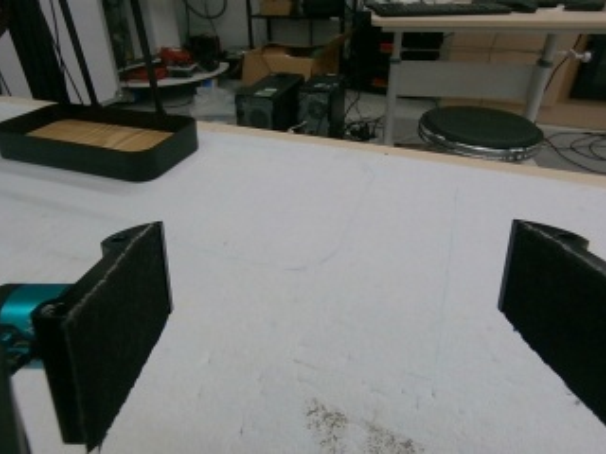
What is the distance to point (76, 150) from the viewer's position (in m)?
0.37

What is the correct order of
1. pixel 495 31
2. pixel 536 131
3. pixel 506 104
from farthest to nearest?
pixel 506 104
pixel 495 31
pixel 536 131

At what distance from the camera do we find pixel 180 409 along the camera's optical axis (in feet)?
0.59

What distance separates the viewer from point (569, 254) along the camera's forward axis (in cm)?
8.0

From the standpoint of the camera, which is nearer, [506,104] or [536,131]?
[536,131]

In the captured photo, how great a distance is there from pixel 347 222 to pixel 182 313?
0.14m

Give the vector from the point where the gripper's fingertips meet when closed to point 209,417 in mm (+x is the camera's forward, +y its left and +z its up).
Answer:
(66, 47, -77)

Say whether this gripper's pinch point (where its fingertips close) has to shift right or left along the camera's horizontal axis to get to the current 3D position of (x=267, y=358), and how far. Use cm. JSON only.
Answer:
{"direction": "left", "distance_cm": 2.3}

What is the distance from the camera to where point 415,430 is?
0.17 m

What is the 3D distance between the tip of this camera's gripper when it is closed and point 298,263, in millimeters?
157

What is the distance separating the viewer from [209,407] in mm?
182

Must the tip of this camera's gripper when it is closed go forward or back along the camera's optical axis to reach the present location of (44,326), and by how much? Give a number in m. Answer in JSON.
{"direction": "back", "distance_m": 0.053}

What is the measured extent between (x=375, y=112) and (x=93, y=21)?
182.8 cm

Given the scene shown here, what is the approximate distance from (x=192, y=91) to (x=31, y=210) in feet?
9.46

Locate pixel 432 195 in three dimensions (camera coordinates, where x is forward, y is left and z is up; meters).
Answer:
(0.343, -0.107, 0.026)

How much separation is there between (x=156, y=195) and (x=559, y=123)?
2.48 meters

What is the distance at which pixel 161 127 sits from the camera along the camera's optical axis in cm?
43.9

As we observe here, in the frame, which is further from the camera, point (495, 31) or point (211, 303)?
point (495, 31)

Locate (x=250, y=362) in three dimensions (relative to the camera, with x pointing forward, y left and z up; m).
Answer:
(0.203, 0.026, -0.067)

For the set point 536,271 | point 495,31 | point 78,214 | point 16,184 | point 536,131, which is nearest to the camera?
point 536,271

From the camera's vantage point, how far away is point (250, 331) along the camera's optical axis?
0.22 meters

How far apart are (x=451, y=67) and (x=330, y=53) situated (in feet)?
3.60

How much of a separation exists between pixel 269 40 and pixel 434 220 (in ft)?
10.41

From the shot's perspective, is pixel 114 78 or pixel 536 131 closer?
pixel 536 131

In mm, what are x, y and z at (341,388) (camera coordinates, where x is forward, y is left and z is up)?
(191, -18, -75)

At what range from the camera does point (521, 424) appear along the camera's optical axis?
0.579 ft

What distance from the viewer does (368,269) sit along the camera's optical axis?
26.4 centimetres
